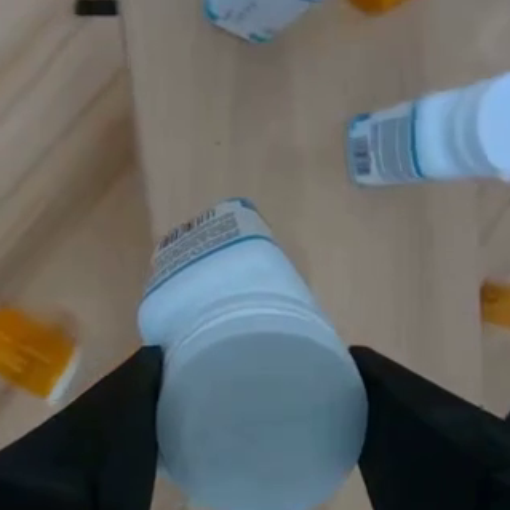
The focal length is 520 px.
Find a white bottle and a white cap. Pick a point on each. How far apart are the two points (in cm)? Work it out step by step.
White bottle: pixel (470, 133), depth ~ 20.0 cm
White cap: pixel (261, 408), depth ~ 8.8 cm
Difference in the image plane ~ 12.2 cm
Depth difference = 20.0 - 8.8 = 11.2 cm
Straight-line distance = sqrt(difference in the image plane**2 + depth difference**2) = sqrt(12.2**2 + 11.2**2) = 16.6 cm
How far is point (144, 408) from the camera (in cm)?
8.3
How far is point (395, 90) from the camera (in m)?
0.280
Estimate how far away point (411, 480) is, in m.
0.076
